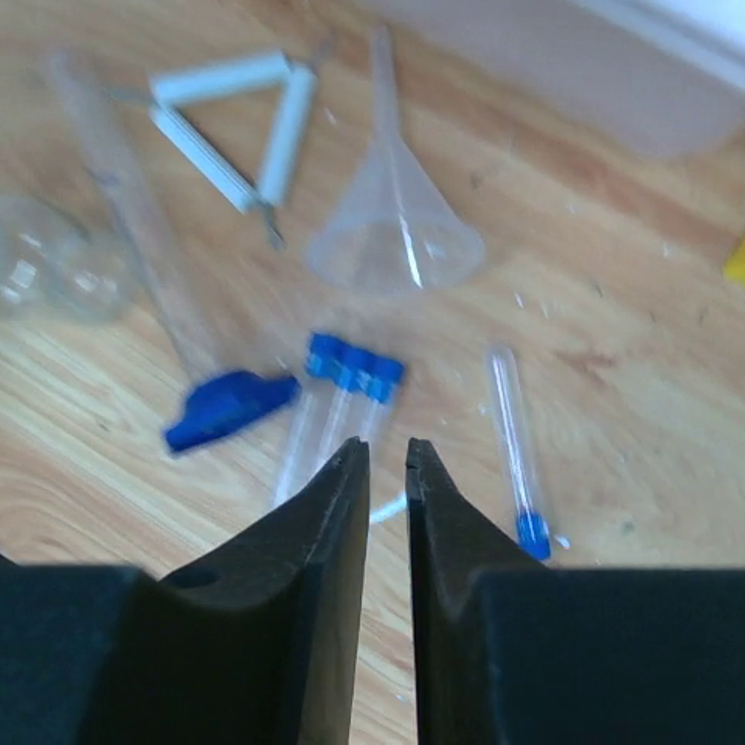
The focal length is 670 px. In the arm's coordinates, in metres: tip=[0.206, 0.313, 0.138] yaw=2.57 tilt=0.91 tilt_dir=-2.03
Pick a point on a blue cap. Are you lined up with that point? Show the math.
Blue cap: at (235, 399)
Spot straight below the gripper: (440, 427)
Gap right in the image ≈ -0.066 m
Gap up in the image ≈ 0.011 m
Image right, in the arm's axes = (cos(yaw), sin(yaw)) = (cos(2.57), sin(2.57)) = (-0.841, 0.541)
Image up, in the arm's axes = (-sin(yaw), cos(yaw)) = (-0.541, -0.841)
Move = gap right · image right + gap up · image up = -0.066 · (-0.841, 0.541) + 0.011 · (-0.541, -0.841) = (0.050, -0.045) m
Goal = tip + move = (0.206, 0.313) + (0.050, -0.045) = (0.256, 0.268) m
Length of the move = √(0.050² + (-0.045)²) = 0.067 m
Lined up (within 0.02 m)? 0.067 ≥ 0.02, so no
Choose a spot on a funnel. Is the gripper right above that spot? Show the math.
Funnel: at (395, 247)
Spot straight below the gripper: (440, 427)
Gap right in the image ≈ -0.019 m
Gap up in the image ≈ 0.072 m
Image right, in the arm's axes = (cos(yaw), sin(yaw)) = (cos(2.57), sin(2.57)) = (-0.841, 0.541)
Image up, in the arm's axes = (-sin(yaw), cos(yaw)) = (-0.541, -0.841)
Move = gap right · image right + gap up · image up = -0.019 · (-0.841, 0.541) + 0.072 · (-0.541, -0.841) = (-0.023, -0.071) m
Goal = tip + move = (0.206, 0.313) + (-0.023, -0.071) = (0.183, 0.242) m
Length of the move = √((-0.023)² + (-0.071)²) = 0.075 m
Lined up (within 0.02 m)? 0.075 ≥ 0.02, so no
